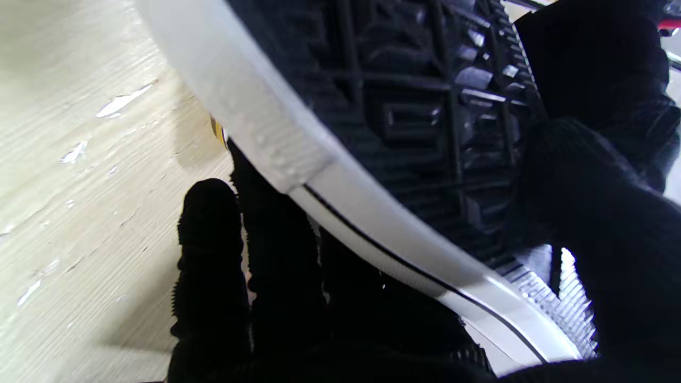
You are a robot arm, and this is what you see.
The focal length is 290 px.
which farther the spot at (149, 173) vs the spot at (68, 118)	The spot at (149, 173).
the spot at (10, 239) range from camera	14cm.
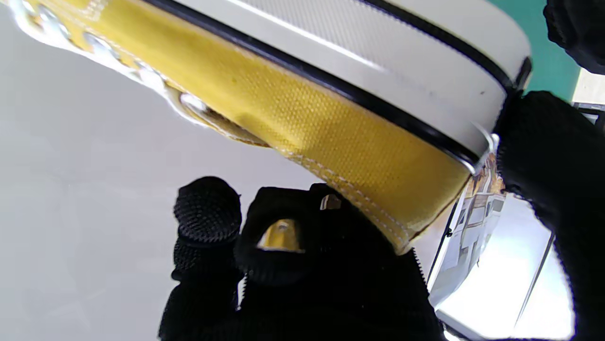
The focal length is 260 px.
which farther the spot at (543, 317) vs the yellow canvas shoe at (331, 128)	The spot at (543, 317).
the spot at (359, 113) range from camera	6cm.
